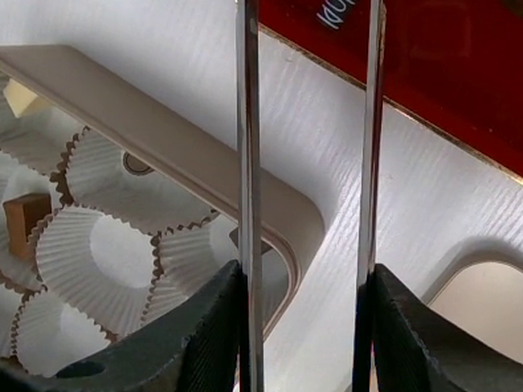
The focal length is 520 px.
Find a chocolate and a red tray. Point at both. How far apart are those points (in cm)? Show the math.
Chocolate: pixel (27, 209), depth: about 28.1 cm
Red tray: pixel (501, 60), depth: about 22.8 cm
Offset in the image plane: about 24.8 cm
Depth offset = 28.1 - 22.8 = 5.3 cm
Total distance = sqrt(offset in the image plane^2 + depth offset^2) = sqrt(24.8^2 + 5.3^2) = 25.4 cm
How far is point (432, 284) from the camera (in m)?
0.27
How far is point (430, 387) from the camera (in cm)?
6.8
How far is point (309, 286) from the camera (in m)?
0.28
